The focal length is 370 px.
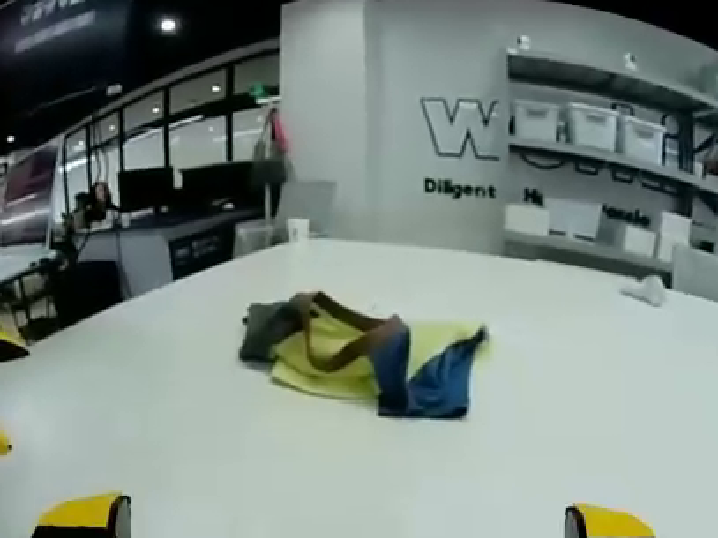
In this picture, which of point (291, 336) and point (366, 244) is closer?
point (291, 336)

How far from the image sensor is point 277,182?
267.9cm

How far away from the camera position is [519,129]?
192.2 centimetres

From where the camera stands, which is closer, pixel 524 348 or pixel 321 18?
pixel 524 348

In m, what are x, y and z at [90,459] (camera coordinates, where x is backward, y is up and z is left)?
(-0.231, -0.155, 0.234)

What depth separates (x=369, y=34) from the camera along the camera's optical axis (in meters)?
2.451

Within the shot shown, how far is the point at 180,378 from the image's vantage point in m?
0.380

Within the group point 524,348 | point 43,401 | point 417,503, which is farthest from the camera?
point 524,348

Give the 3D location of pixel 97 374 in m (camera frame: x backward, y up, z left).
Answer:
(-0.372, -0.119, 0.328)

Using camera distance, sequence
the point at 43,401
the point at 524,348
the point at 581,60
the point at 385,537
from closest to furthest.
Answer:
the point at 385,537 < the point at 43,401 < the point at 524,348 < the point at 581,60

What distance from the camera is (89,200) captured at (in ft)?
10.134

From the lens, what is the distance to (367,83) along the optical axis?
2.494 meters

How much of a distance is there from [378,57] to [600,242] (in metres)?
2.069

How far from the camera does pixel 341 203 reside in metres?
2.704

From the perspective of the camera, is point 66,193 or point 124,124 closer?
point 124,124

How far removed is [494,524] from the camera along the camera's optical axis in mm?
195

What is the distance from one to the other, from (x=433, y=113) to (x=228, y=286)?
235.7 centimetres

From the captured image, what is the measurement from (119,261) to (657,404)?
2766 millimetres

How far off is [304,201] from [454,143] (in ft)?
3.806

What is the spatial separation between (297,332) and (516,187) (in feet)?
8.146

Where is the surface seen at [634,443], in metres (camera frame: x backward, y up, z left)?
(-0.259, -0.152, -0.271)

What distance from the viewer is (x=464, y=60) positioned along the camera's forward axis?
94.84 inches

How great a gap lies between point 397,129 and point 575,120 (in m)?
1.343
